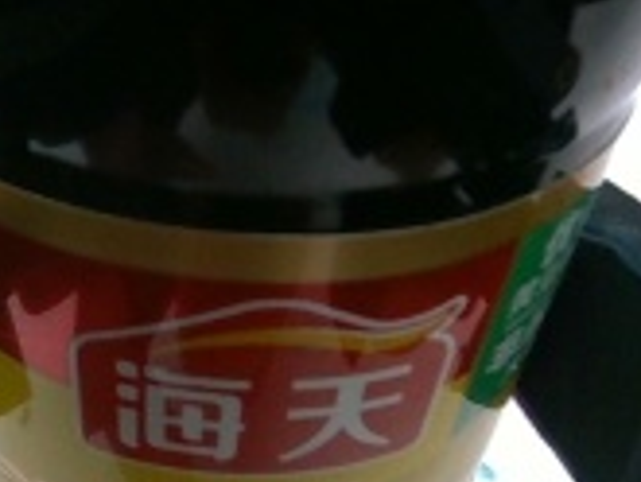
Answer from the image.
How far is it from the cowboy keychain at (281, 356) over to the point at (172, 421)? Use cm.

I'd need a view that shows the cowboy keychain, and this one doesn't.

Check whether the camera can see a soy sauce bottle.

Yes.

